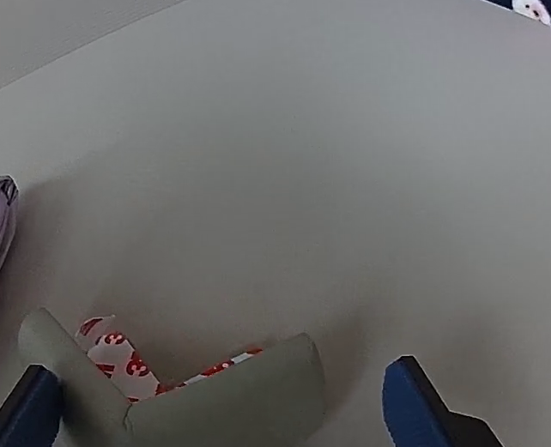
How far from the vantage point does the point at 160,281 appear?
17.7 cm

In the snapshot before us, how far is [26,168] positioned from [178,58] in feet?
0.362

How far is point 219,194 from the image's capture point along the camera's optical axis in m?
0.207

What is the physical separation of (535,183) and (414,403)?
146 millimetres

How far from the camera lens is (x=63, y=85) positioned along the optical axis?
274 mm

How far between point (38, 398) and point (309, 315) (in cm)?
9.1

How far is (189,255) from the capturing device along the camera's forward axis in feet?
0.608

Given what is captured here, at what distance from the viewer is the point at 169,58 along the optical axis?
28.7 cm

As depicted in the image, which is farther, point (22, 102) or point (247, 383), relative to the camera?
point (22, 102)

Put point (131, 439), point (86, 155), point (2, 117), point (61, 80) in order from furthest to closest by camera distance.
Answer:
point (61, 80) → point (2, 117) → point (86, 155) → point (131, 439)

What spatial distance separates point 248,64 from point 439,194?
0.132 meters

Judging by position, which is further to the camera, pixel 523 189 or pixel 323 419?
pixel 523 189

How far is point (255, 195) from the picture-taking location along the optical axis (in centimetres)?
20.6

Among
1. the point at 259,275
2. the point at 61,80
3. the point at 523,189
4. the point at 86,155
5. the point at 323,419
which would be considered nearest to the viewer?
the point at 323,419

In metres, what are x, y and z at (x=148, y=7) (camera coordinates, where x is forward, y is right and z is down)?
(0.329, -0.084, -0.147)

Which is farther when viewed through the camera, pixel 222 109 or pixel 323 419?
pixel 222 109

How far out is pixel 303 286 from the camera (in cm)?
17.5

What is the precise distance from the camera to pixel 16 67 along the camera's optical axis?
0.279 metres

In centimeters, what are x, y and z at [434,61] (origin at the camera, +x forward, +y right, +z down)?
(27.7, 9.0, -9.0)

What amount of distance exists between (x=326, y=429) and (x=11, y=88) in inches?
10.16

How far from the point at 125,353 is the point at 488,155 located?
0.564ft

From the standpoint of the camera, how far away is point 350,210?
19.8 centimetres

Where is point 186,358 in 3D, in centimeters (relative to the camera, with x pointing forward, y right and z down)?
(15.7, -2.7, 4.1)
